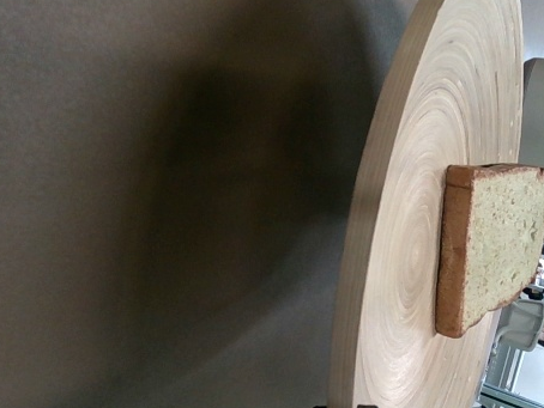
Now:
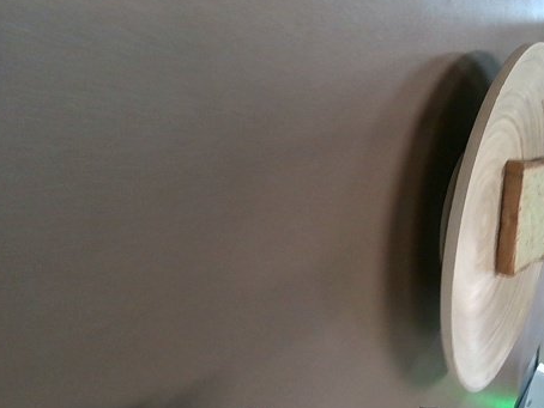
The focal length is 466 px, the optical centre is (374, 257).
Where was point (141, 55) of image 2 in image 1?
out of view
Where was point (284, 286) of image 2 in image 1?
out of view
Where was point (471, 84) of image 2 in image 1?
[361, 53]
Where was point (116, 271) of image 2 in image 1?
out of view
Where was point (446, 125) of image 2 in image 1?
[307, 94]
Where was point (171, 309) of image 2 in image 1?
out of view
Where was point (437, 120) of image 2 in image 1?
[288, 79]
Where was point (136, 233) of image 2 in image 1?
out of view
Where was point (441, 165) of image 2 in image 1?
[294, 159]
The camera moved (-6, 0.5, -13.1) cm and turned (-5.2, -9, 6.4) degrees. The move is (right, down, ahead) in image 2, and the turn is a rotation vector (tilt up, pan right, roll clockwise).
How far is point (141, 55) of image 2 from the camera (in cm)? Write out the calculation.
Same point in image 1: out of view, so can't triangulate
Depth ≈ 13.6 cm
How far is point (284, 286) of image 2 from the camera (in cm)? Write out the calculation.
Same point in image 1: out of view, so can't triangulate
Depth ≈ 21.5 cm
